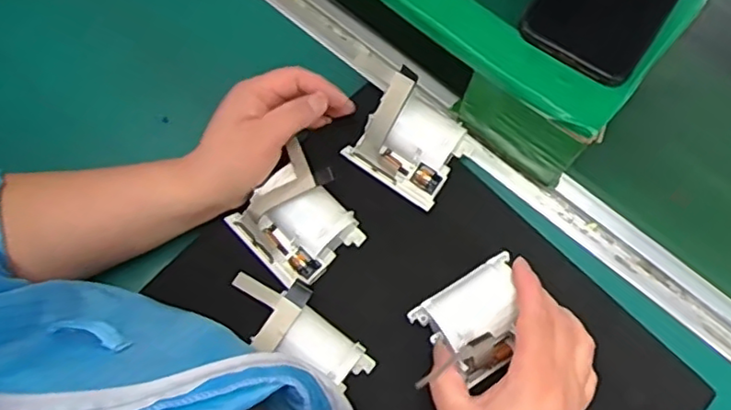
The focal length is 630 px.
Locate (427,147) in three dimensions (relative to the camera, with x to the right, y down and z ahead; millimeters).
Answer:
(46, -42, 462)

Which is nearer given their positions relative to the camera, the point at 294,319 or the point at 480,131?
the point at 294,319

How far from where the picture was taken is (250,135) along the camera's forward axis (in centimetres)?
42.6

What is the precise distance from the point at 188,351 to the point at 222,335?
0.124 ft

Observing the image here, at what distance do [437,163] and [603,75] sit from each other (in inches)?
5.04

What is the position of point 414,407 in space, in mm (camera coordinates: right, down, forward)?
(34, 142, 436)

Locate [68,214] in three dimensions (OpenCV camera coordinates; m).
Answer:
(-0.197, 0.006, 0.415)

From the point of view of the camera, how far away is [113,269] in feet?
1.512

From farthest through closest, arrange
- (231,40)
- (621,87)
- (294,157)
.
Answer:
(231,40) → (294,157) → (621,87)

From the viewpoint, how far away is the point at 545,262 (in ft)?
1.578

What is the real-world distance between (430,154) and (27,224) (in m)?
0.279

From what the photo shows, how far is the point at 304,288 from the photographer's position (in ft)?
1.404

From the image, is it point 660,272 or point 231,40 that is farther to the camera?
point 231,40

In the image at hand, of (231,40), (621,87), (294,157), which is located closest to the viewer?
(621,87)

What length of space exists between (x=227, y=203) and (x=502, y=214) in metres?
0.210

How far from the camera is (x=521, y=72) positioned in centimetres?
42.5

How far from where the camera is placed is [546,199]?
1.629ft

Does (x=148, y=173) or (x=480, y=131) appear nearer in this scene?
(x=148, y=173)

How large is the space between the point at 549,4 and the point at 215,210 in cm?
37.3

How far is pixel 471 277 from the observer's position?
436 mm

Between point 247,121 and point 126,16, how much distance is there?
0.490 m

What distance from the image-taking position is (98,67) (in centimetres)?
83.5

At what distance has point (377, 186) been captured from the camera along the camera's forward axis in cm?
48.1
